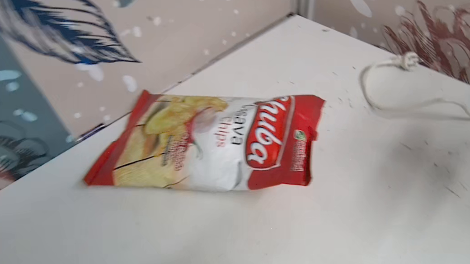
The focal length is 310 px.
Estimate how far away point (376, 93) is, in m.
0.532
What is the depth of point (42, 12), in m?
0.371
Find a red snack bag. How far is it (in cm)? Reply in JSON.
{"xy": [209, 143], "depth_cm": 36.8}
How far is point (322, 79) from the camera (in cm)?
55.5
